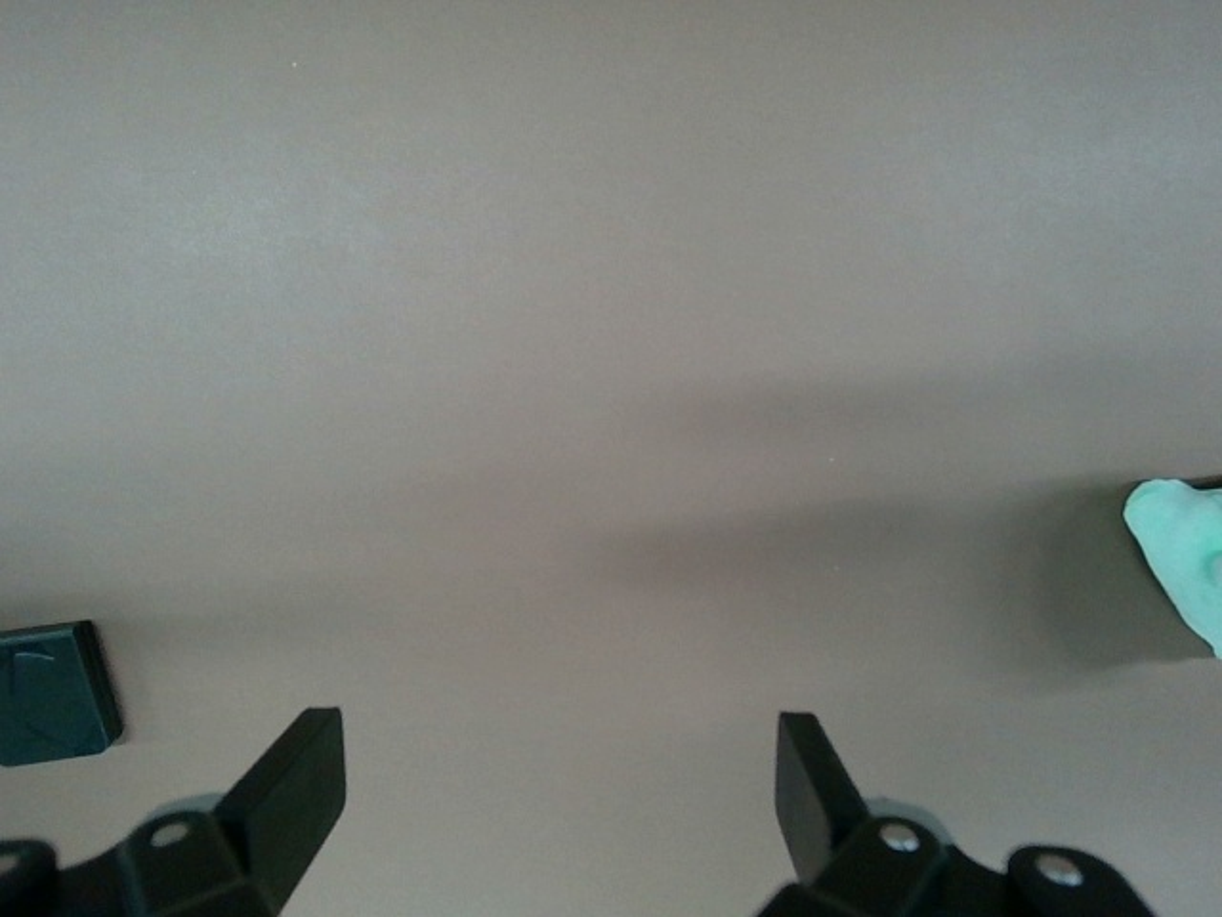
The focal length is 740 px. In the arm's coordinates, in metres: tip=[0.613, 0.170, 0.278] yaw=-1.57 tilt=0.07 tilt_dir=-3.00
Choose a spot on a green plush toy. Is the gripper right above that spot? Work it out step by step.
Green plush toy: pixel (1173, 516)
Spot straight below the gripper: (587, 473)
Gap right in the picture ≈ 0.334 m
Gap up in the picture ≈ -0.023 m
Picture right, in the arm's axes = (cos(yaw), sin(yaw)) = (cos(-1.57), sin(-1.57)) = (0.001, -1.000)
Picture up, in the arm's axes = (-sin(yaw), cos(yaw)) = (1.000, 0.001)
Move = gap right × picture right + gap up × picture up = 0.334 × (0.001, -1.000) + (-0.023) × (1.000, 0.001) = (-0.023, -0.334) m
Target = tip + move = (0.613, 0.170) + (-0.023, -0.334) = (0.590, -0.164) m
Length of the move = √((-0.023)² + (-0.334)²) = 0.335 m
Lined up (within 0.02 m)? 0.335 ≥ 0.02, so no
